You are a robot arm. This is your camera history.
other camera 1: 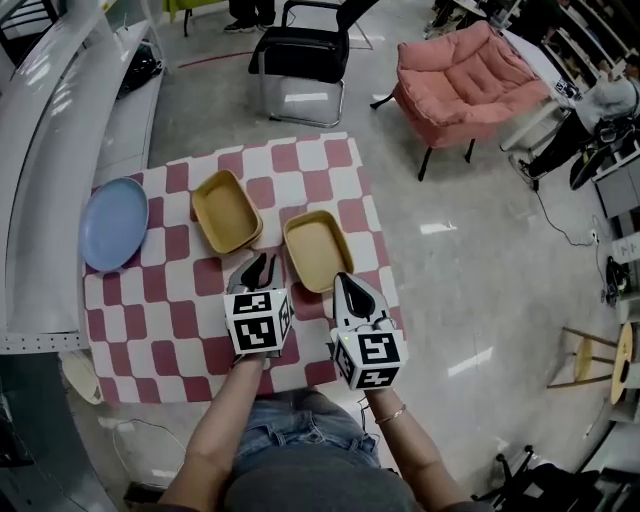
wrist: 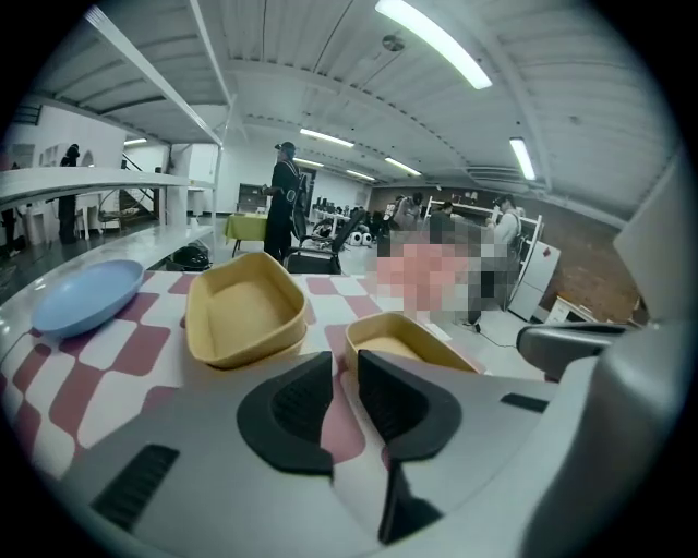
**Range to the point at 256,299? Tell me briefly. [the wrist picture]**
Somewhere near 21cm.

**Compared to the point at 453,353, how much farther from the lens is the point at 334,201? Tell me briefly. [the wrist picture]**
About 501cm.

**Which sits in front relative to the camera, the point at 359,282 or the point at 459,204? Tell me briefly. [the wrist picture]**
The point at 359,282 is closest.

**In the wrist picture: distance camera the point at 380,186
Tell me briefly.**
That's 551cm.

